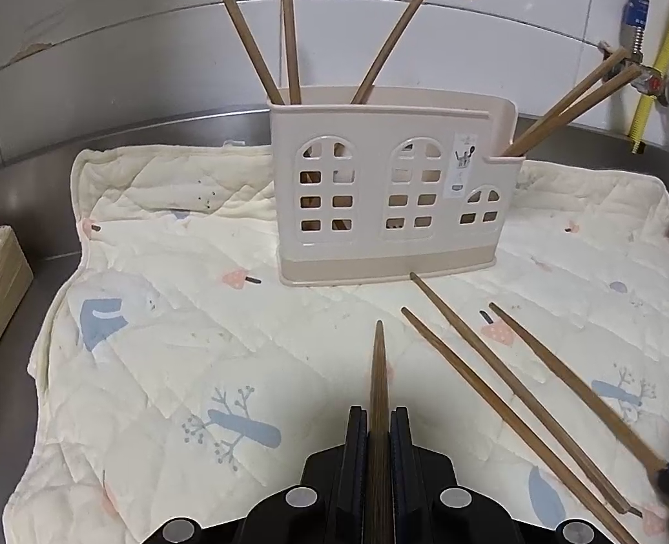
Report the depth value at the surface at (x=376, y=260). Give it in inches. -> 12.2 in
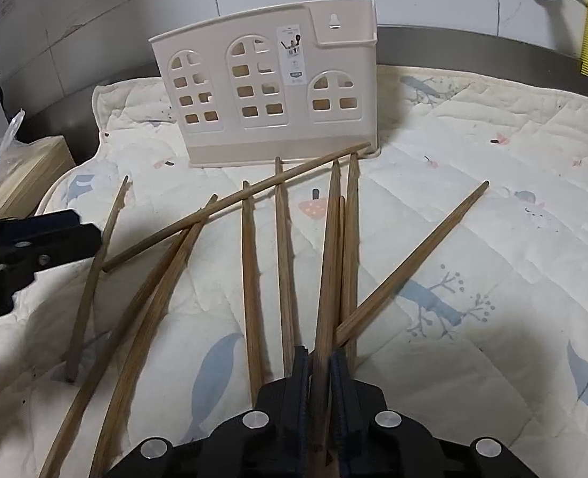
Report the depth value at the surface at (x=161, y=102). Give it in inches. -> 14.6 in
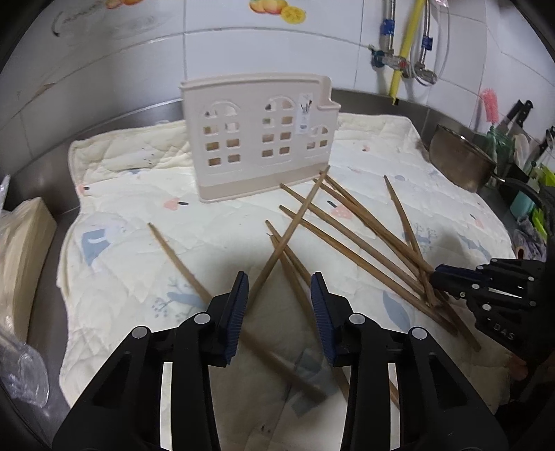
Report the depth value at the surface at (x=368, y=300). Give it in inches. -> 6.6 in
